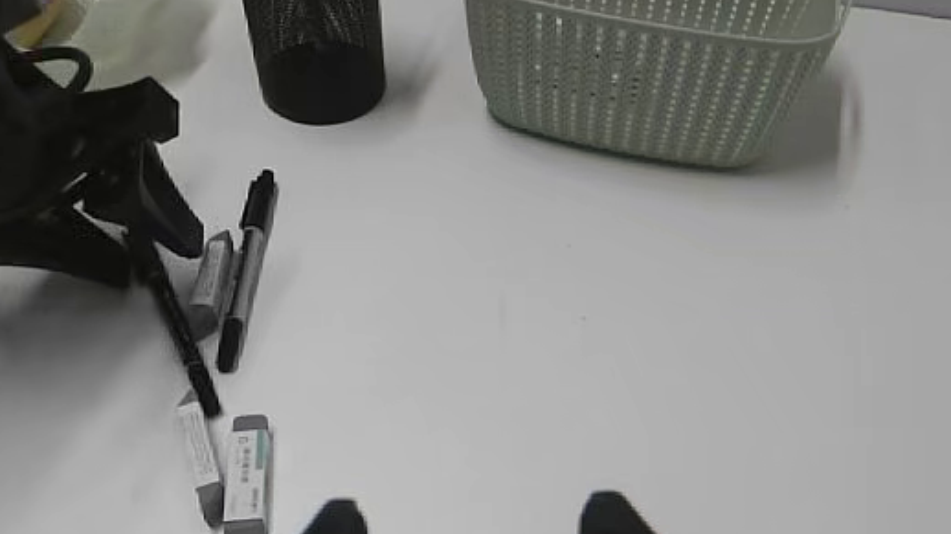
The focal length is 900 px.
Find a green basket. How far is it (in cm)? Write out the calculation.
Position in the image: (658, 57)
Endpoints: (476, 71), (819, 71)
Size in the image = 819 − 476 = 343 px
True size ≈ 17.7 cm
Distance = focal length × true size / size in the image = 900 × 17.7 / 343 = 46.4 cm
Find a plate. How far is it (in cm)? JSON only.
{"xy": [144, 13], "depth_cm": 55.5}
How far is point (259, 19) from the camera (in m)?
0.481
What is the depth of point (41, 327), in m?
0.419
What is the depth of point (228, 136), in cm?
50.6
